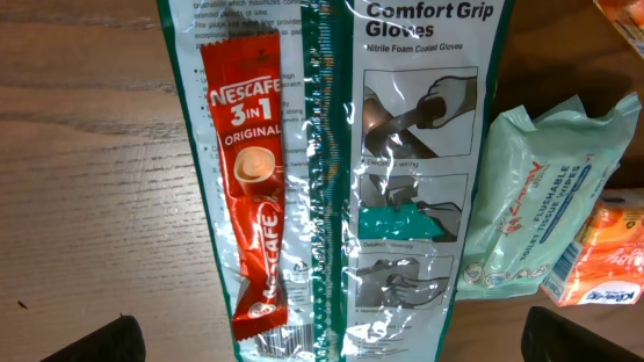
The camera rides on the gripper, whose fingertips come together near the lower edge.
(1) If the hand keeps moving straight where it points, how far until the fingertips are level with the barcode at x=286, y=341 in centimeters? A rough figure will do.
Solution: approximately 11cm
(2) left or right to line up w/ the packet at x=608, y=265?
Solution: right
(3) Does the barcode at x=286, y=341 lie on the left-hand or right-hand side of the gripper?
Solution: left
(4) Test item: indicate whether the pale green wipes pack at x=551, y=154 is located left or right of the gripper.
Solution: right
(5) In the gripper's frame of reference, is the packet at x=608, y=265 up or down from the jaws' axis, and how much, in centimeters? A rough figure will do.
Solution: 5cm down
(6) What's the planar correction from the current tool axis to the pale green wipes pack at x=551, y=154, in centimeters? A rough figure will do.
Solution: 10cm right, then 2cm up
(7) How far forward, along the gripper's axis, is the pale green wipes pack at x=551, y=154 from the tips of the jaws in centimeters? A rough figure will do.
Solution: approximately 9cm
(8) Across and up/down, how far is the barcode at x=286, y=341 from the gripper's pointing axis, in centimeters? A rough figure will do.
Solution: 2cm left, then 10cm down
